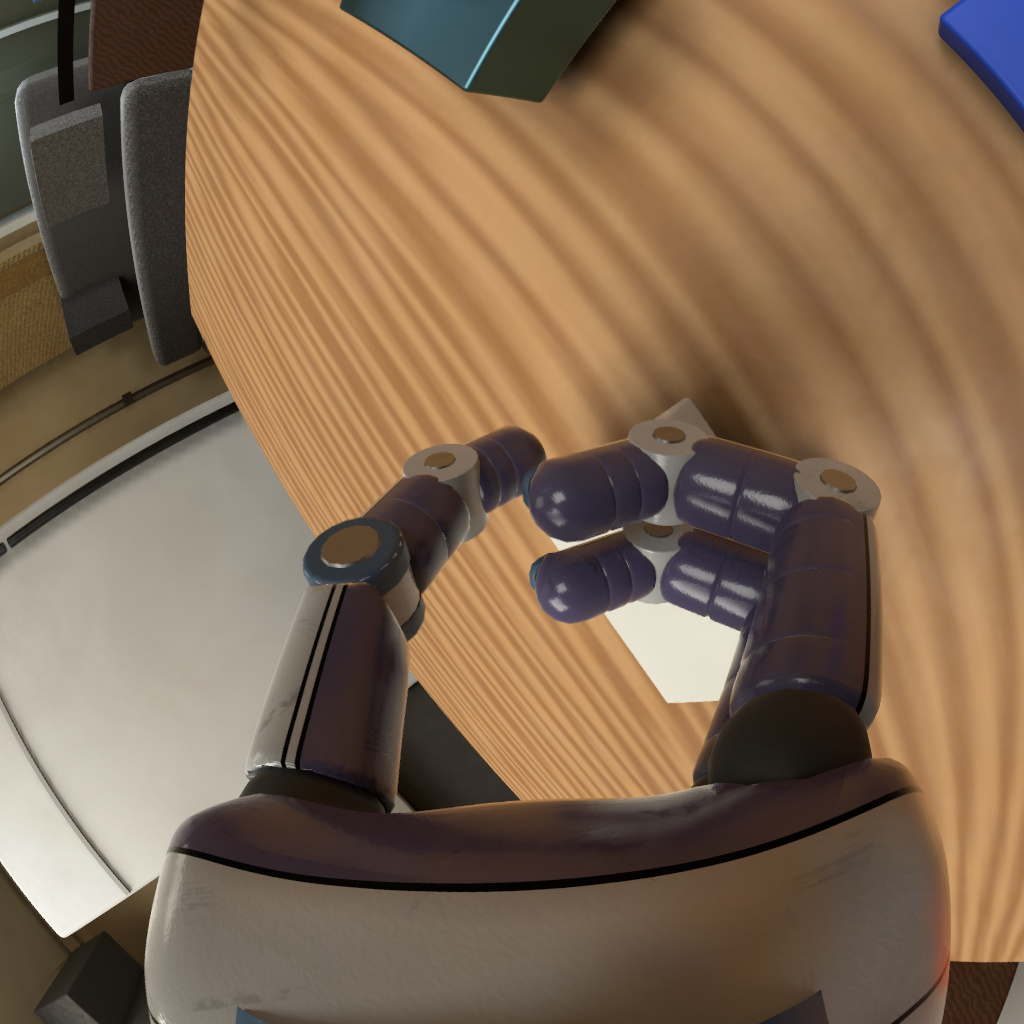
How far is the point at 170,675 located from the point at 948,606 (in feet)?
4.080

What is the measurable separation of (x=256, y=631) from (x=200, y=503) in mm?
353

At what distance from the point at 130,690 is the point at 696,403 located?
1.221 m

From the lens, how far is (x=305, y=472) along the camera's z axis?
532mm

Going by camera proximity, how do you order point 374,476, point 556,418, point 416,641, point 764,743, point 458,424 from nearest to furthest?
point 764,743 → point 556,418 → point 458,424 → point 374,476 → point 416,641

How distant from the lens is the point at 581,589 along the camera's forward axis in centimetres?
9.3

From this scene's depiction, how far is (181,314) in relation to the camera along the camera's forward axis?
161.7cm

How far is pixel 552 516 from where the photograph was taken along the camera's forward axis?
81mm

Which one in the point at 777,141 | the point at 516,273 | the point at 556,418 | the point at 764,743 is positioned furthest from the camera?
the point at 556,418

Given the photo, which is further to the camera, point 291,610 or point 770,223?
point 291,610

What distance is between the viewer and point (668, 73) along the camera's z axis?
9.5cm

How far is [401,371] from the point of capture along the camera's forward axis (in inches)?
10.99

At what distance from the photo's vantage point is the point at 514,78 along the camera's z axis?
0.096 metres

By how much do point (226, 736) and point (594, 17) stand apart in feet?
4.034

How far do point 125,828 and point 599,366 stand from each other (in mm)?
1308

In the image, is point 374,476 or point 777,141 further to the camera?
point 374,476

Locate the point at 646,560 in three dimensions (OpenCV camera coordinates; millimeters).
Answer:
(29, 10, 97)

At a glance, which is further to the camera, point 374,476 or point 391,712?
point 374,476

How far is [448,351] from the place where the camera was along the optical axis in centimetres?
23.9

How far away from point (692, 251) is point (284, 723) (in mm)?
162

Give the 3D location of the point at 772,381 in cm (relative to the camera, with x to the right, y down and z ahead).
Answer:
(8.5, -4.3, 13.3)

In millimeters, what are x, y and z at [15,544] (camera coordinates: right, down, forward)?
(-1211, 79, 681)

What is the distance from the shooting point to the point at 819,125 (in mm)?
78
